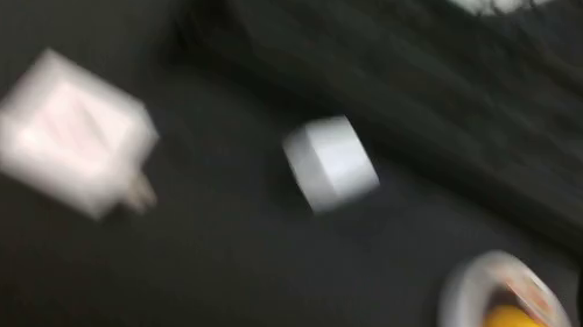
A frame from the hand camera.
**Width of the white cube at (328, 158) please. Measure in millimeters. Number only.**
46

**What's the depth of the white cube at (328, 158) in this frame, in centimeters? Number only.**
42.3

